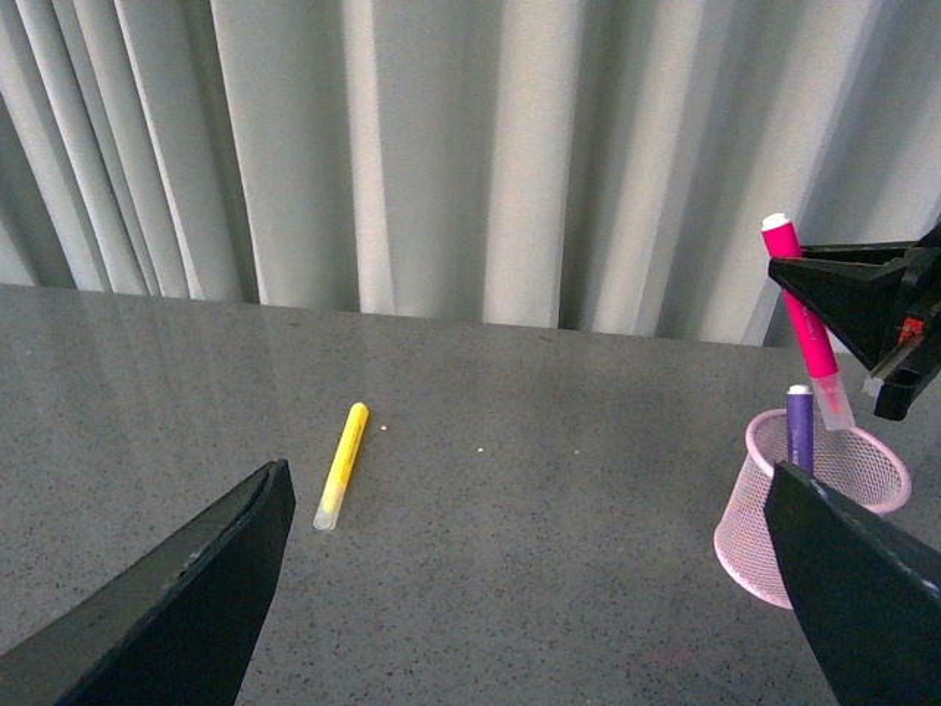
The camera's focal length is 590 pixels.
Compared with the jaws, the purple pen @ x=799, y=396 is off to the right.
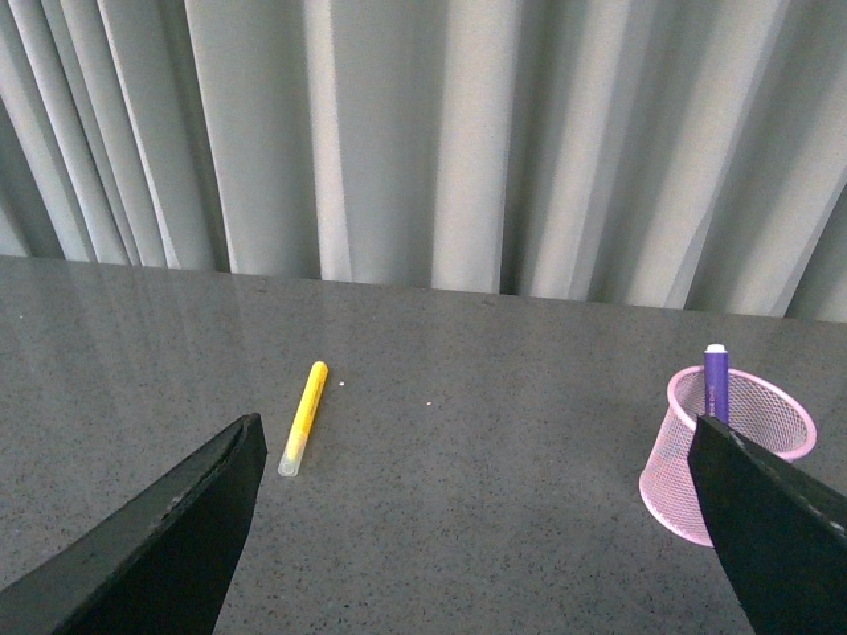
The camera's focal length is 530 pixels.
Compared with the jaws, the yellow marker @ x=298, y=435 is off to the left.
